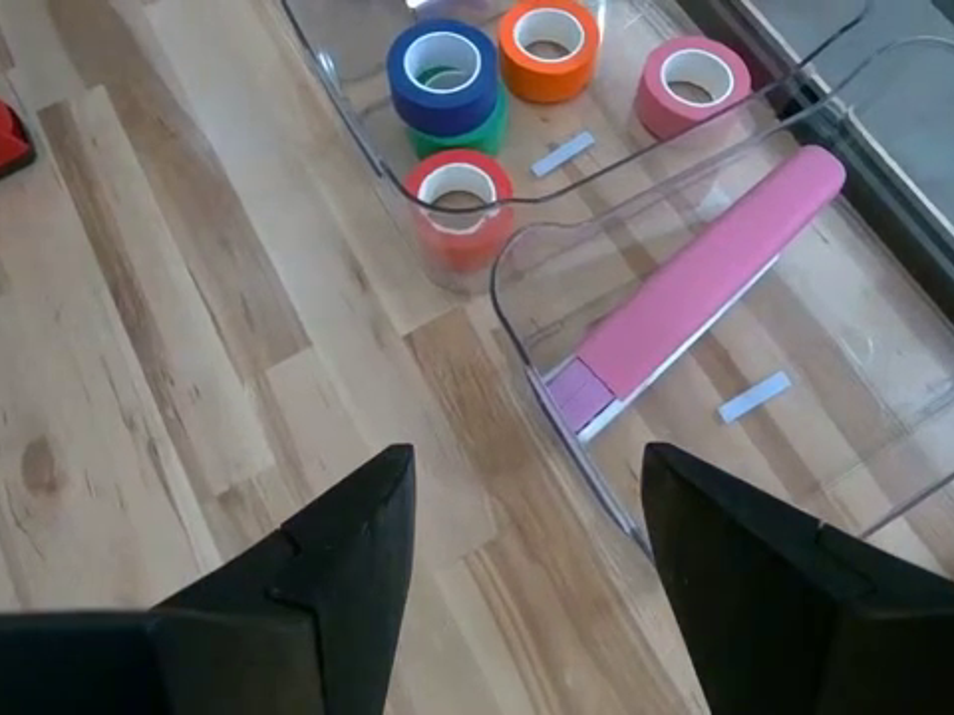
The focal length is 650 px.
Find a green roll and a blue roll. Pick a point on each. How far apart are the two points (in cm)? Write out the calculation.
Green roll: at (479, 140), depth: about 37.4 cm
Blue roll: at (446, 106), depth: about 34.8 cm
Offset across the image: about 2.1 cm
Depth offset = 37.4 - 34.8 = 2.6 cm
Straight-line distance = sqrt(offset across the image^2 + depth offset^2) = sqrt(2.1^2 + 2.6^2) = 3.3 cm
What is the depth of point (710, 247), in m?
0.294
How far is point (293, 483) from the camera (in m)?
0.332
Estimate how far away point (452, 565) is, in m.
0.319
